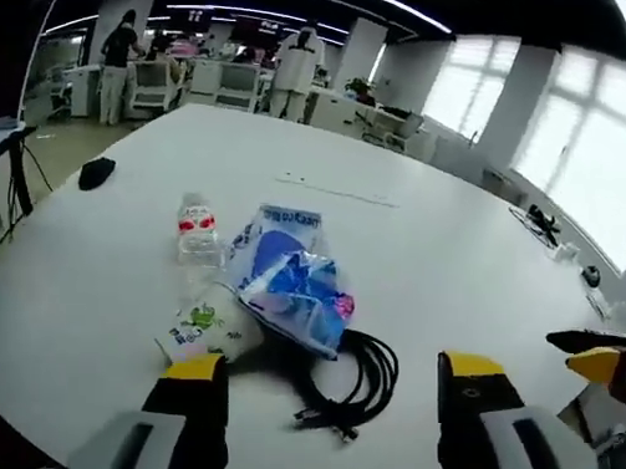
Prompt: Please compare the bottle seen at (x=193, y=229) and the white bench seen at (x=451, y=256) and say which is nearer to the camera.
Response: the bottle

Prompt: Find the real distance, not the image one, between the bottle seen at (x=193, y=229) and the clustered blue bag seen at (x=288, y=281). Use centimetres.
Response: 12.3 cm

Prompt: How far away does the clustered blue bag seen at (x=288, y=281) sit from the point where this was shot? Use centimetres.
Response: 27.3 cm

